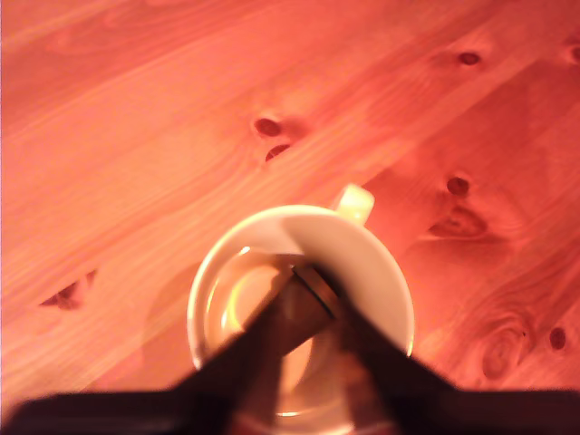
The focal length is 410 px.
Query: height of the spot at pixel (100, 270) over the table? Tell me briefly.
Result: It's 0.0 centimeters up.
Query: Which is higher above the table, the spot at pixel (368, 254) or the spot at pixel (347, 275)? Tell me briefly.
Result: It's the spot at pixel (368, 254).
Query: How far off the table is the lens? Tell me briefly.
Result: The camera is at 22.6 centimeters.
